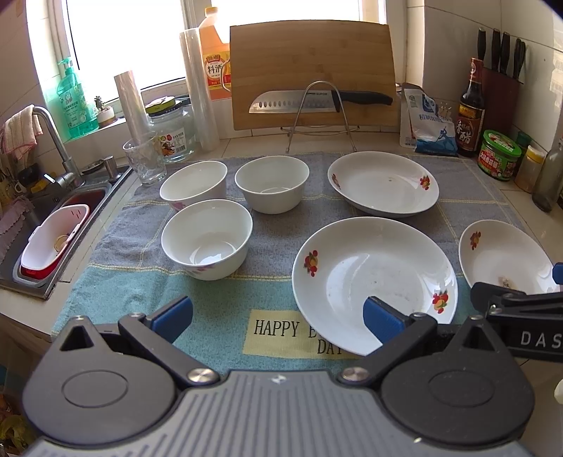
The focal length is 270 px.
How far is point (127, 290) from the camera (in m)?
0.305
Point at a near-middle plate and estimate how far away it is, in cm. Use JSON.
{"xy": [373, 278], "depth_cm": 28.4}
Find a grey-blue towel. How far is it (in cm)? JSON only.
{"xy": [148, 295], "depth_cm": 29.6}
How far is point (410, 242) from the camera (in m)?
0.295
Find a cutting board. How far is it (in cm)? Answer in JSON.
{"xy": [311, 74], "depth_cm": 46.8}
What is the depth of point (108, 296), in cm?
30.0
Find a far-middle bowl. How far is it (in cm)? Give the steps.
Position in the image: (272, 184)
Opposite edges: (243, 196), (309, 170)
Size in pixels = √((309 − 243)² + (196 − 170)²) = 71 px
Physical size ≈ 10.3 cm
Distance from the camera = focal length × physical size ÷ size in pixels = 270 × 10.3 ÷ 71 = 39.2 cm
